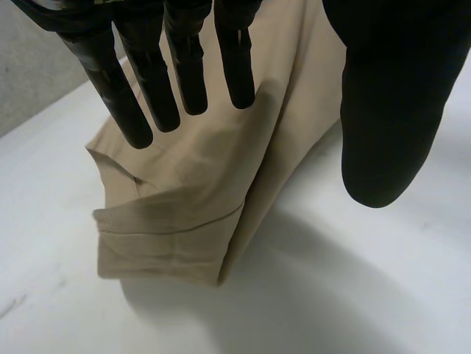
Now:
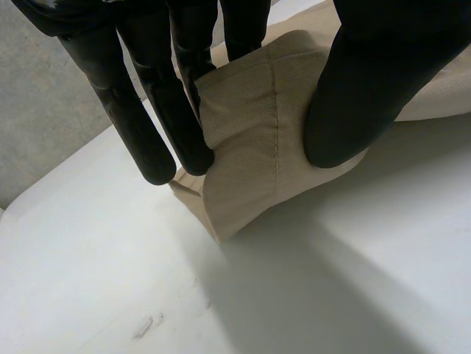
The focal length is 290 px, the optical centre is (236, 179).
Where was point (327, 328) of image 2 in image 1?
[140, 290]
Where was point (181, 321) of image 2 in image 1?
[39, 299]
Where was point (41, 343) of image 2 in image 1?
out of view
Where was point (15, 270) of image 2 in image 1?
out of view
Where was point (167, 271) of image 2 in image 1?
[38, 259]
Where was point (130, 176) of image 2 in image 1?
[28, 175]
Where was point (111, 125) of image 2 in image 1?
[22, 123]
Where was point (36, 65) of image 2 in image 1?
out of view
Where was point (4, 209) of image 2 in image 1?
out of view
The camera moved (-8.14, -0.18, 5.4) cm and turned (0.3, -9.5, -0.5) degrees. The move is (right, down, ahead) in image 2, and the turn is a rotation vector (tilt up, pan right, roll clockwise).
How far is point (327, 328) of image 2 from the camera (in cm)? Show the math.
Match in image 1: (140, 290)
Lens distortion: small
Without the rotation = (140, 290) rotated by (-0.3, 9.5, 0.5) degrees = (190, 287)
Shift in x = 190 − 327 = -137 px
Pixels from centre = 190 − 236 = -46 px
Depth = (focal length × move right − pixels from centre × move ahead) / shift = (290 × (-8.14) − (-46) × 5.4) / (-137) = (-2360.6 − (-248.4)) / (-137) = -2112.2 / (-137) = 15.4 cm
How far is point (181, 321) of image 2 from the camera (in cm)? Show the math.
Match in image 1: (39, 299)
Lens distortion: small
Without the rotation = (39, 299) rotated by (-0.3, 9.5, 0.5) degrees = (101, 289)
Shift in x = 101 − 181 = -80 px
Pixels from centre = 101 − 236 = -135 px
Depth = (focal length × move right − pixels from centre × move ahead) / shift = (290 × (-8.14) − (-135) × 5.4) / (-80) = (-2360.6 − (-729)) / (-80) = -1631.6 / (-80) = 20.4 cm
